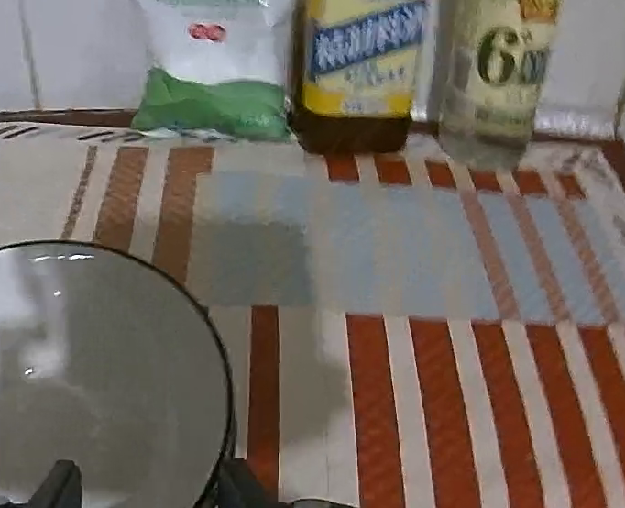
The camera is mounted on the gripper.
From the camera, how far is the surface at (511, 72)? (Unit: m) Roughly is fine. Roughly 0.41 meters.
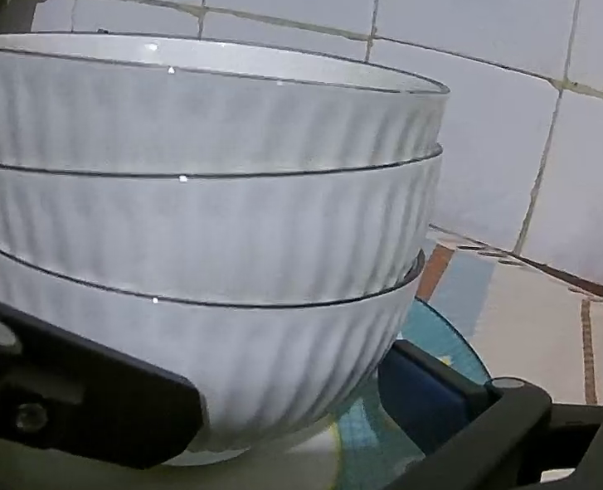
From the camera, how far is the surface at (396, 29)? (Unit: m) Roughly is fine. Roughly 0.45 meters.
